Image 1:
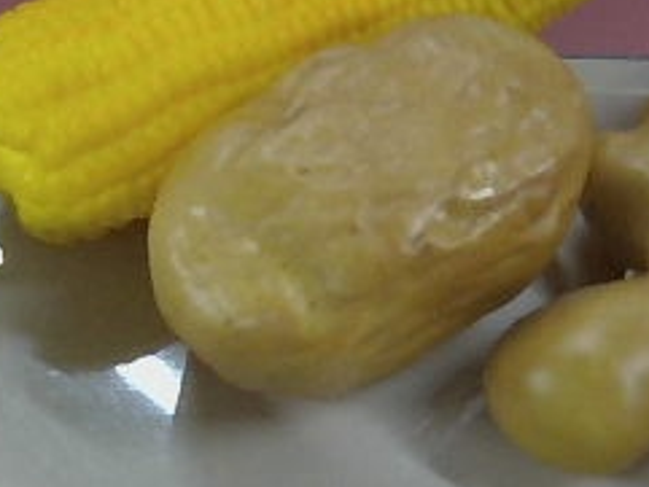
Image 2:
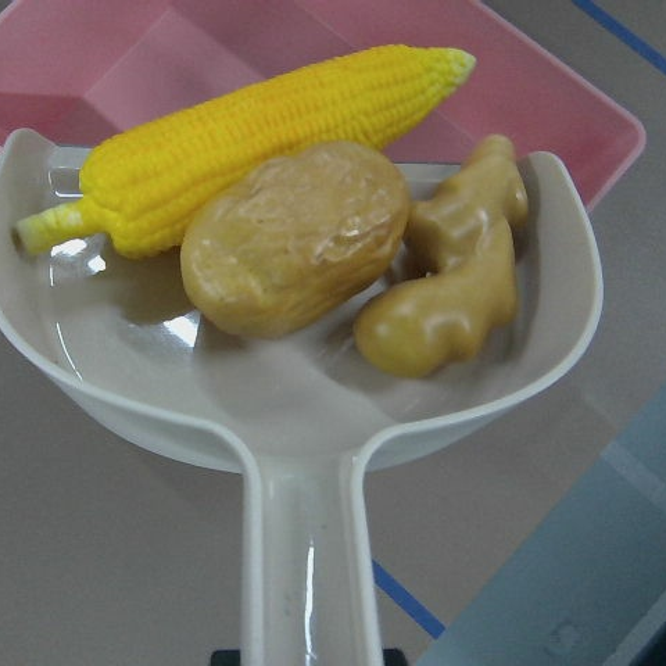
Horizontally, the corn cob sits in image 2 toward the left.
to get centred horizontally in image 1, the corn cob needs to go right.
